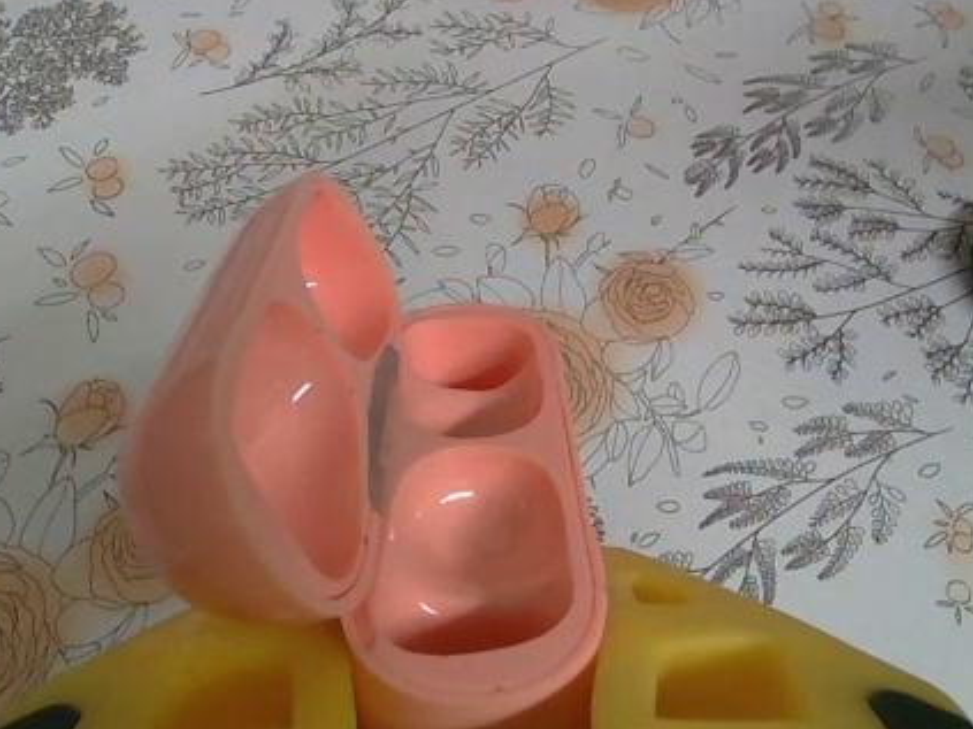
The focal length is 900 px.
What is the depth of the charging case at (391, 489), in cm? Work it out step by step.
Real size ≈ 4.5 cm
Edges: (203, 294), (587, 691)
Size in the image = sqrt((587 - 203)^2 + (691 - 294)^2) = 552 px
Depth = focal length * real size / size in the image = 900 * 4.5 / 552 = 7.3 cm
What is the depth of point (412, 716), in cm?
6.5
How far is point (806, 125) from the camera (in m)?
0.296
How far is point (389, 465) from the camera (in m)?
0.082
